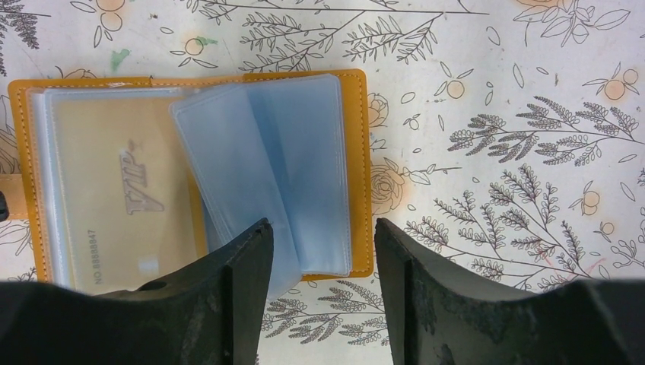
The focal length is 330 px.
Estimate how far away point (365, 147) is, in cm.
16.7
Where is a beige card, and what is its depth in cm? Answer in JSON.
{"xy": [131, 193], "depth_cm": 14.8}
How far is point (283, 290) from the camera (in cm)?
16.1
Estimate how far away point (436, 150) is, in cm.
17.1
